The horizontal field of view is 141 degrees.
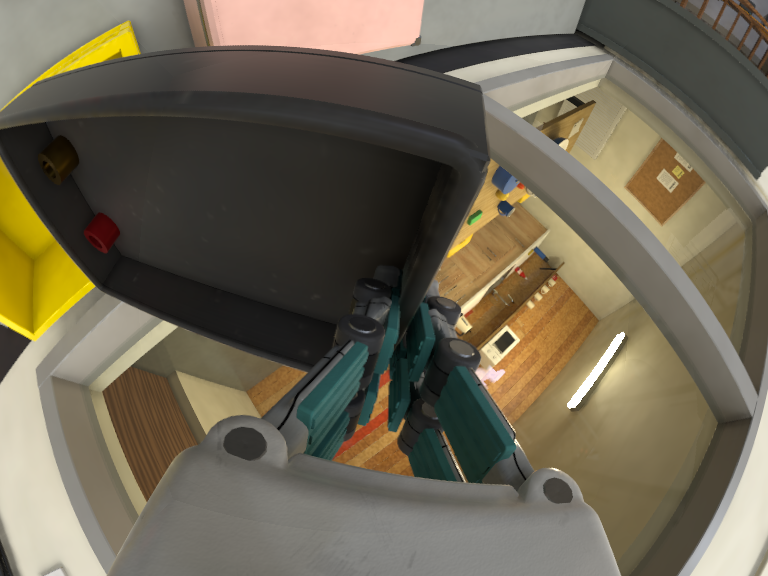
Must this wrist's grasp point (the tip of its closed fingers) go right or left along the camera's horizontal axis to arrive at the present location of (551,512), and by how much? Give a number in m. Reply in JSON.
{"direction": "right", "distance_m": 0.026}

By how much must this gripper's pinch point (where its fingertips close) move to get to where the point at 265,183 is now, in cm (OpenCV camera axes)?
(-6.0, -6.7, -1.6)

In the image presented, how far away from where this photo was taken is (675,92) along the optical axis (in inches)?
24.33

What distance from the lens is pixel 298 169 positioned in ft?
0.399

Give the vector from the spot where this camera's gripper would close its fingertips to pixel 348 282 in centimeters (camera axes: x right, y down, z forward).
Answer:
(-2.6, -2.3, 3.8)

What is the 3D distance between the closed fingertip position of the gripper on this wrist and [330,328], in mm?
100

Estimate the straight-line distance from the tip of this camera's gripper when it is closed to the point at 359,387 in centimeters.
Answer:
5.5

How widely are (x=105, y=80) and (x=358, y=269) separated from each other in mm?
157

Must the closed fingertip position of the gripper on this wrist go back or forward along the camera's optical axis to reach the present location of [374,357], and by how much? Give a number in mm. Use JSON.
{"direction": "back", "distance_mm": 55}

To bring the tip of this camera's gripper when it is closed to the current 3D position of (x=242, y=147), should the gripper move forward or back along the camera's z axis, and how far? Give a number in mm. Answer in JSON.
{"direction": "back", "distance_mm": 32}

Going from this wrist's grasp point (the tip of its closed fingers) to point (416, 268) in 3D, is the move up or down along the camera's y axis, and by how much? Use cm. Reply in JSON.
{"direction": "up", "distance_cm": 2.5}

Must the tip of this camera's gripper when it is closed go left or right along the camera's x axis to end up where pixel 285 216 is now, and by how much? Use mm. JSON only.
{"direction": "left", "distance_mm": 54}

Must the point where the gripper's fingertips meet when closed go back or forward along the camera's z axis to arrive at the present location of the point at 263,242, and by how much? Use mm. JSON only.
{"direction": "forward", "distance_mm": 22}

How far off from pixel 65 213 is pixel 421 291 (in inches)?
10.76

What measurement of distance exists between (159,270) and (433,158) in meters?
0.275

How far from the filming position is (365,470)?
0.168 ft

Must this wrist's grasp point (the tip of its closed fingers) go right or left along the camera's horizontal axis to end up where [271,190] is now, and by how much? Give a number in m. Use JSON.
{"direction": "left", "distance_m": 0.058}

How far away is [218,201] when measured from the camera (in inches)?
5.78

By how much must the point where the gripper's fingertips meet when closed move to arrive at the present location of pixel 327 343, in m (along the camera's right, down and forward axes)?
(-0.047, 0.022, 0.081)

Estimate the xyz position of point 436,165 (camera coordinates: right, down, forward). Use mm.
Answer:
(19, -45, 108)
